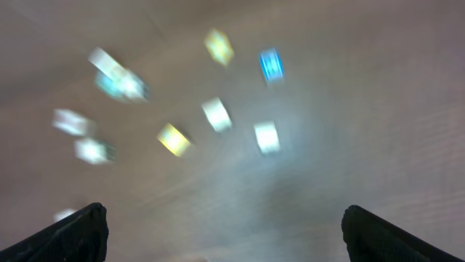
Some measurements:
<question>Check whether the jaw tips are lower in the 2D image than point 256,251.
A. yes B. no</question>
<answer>B</answer>
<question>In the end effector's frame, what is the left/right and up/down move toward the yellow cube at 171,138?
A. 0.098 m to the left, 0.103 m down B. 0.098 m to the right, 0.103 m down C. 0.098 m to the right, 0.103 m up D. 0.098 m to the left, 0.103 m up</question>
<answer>A</answer>
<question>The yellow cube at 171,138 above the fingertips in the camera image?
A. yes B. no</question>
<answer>A</answer>
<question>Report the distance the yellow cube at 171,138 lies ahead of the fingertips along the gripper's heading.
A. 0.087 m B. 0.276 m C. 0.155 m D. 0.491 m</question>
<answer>B</answer>
